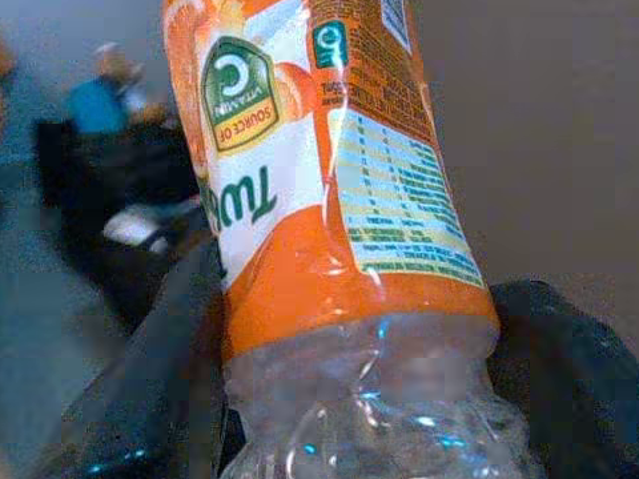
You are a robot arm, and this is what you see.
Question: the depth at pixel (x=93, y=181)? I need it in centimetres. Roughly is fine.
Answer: Around 102 cm.

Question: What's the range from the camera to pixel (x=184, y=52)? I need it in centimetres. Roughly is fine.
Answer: Close to 11 cm.

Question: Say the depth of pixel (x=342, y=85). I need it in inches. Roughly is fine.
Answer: That's 4 in.

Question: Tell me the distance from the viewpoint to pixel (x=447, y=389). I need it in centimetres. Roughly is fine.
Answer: Its depth is about 8 cm.

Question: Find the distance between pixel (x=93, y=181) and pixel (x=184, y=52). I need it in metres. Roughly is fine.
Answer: Roughly 0.99 m.

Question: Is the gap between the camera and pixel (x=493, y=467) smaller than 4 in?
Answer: Yes.

